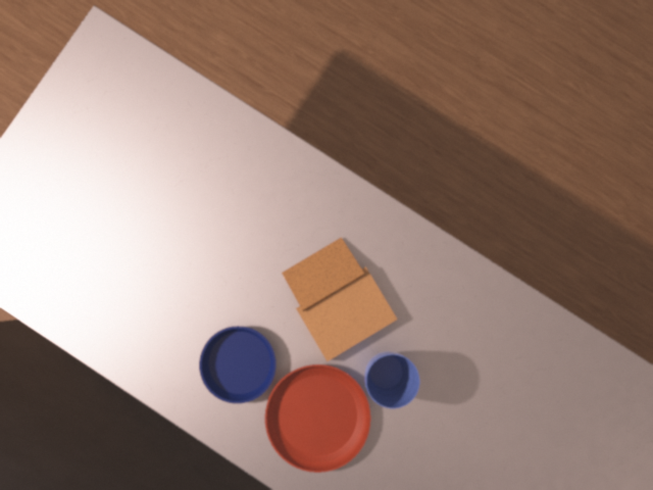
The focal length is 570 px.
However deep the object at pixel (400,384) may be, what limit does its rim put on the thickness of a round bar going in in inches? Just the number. 3.1
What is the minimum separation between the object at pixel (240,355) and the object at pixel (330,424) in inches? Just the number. 0.3
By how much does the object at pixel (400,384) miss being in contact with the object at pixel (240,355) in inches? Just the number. 5.8
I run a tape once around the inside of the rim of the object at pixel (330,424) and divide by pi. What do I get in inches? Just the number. 6.7
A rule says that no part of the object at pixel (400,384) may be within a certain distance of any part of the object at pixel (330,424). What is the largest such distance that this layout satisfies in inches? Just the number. 0.6
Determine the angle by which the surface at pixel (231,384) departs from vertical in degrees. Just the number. 90
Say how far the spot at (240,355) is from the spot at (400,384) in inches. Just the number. 10.8
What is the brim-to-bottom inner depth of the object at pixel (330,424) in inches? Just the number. 0.8
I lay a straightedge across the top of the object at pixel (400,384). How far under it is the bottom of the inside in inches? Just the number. 3.8
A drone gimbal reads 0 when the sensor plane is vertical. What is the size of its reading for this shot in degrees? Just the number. 86
